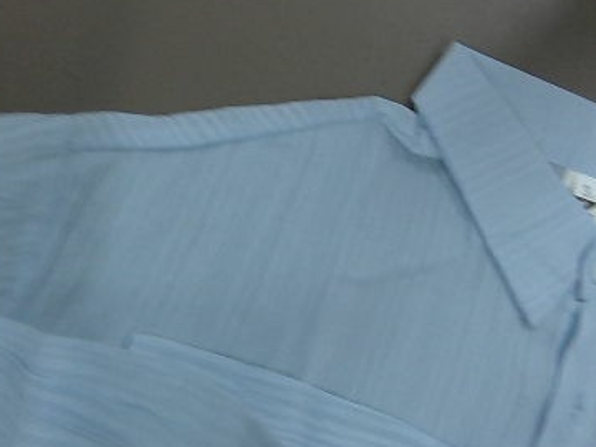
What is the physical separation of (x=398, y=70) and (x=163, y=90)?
0.111 meters

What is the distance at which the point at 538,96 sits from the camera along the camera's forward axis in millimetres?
381

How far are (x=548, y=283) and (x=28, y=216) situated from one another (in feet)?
0.761

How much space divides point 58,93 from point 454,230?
182 millimetres

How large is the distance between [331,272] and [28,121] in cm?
13.8

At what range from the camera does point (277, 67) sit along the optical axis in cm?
34.4

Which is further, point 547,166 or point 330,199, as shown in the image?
point 547,166

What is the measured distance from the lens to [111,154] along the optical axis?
12.34 inches

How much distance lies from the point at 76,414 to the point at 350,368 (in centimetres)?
11.2

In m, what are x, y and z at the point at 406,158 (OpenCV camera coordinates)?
(0.049, -0.030, 0.352)

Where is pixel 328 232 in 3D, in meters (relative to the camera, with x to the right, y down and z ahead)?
(0.013, 0.004, 0.334)

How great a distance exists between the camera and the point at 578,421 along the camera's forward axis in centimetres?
35.1

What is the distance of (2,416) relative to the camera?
0.278m

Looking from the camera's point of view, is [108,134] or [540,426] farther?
[540,426]

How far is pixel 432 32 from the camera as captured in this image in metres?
0.372

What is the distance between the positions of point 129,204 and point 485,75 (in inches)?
7.14

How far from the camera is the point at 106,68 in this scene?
32.1 centimetres

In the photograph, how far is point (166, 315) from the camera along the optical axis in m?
0.307

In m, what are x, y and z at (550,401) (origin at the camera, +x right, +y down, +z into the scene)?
(0.114, 0.081, 0.349)

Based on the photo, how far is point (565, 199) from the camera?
0.372 metres

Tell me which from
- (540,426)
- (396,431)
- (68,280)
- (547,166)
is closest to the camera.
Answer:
(68,280)

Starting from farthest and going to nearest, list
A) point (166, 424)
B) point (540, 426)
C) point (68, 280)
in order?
point (540, 426) > point (68, 280) > point (166, 424)

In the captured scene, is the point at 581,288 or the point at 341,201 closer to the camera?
the point at 341,201
